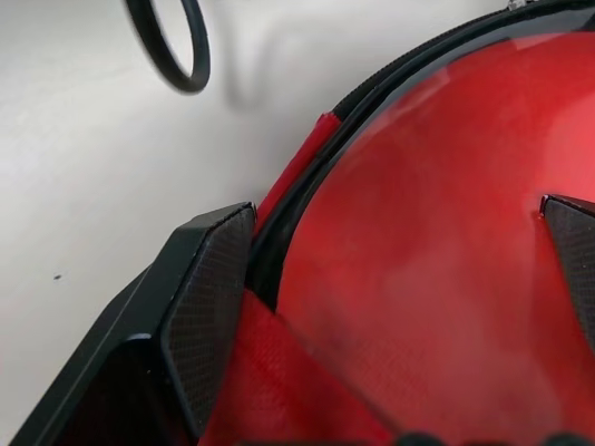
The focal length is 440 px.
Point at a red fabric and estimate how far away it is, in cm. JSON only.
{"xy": [279, 395], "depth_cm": 8.0}
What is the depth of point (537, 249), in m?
0.10
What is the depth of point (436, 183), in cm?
10.6
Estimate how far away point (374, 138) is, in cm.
10.8
